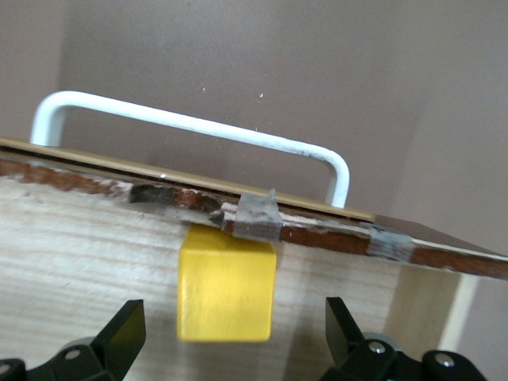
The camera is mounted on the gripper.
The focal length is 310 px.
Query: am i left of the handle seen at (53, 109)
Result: No.
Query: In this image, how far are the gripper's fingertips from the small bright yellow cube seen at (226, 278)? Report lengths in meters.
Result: 0.033 m.
